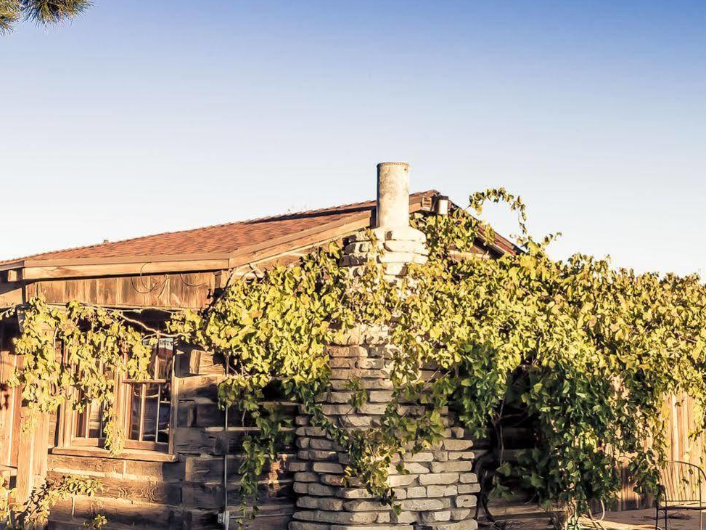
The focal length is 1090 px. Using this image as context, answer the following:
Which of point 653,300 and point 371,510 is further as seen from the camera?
point 653,300

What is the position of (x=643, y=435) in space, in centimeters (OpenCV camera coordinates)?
(321, 188, 1193)

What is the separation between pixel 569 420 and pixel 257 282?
140 inches

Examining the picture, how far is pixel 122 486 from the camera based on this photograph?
1123 centimetres

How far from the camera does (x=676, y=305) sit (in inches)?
504

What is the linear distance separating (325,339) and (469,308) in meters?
1.56

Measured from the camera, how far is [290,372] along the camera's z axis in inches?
401

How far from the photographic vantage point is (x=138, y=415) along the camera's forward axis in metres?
12.4

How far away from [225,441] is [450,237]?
345 cm

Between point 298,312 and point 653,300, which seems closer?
point 298,312

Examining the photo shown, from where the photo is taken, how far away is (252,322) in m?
10.2

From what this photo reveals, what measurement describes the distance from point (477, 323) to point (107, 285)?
375 cm

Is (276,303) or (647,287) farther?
(647,287)

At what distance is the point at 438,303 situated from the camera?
10754 millimetres

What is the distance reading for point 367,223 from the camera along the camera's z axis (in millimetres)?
11608

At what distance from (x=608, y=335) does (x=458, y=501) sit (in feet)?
9.19

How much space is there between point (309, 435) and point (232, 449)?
28.4 inches

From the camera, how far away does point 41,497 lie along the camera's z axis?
924 centimetres

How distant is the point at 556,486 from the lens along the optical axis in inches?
450

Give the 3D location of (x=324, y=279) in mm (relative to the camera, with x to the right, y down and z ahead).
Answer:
(-271, 145, 10904)

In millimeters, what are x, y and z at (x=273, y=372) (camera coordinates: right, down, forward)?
(-724, 991, 10323)
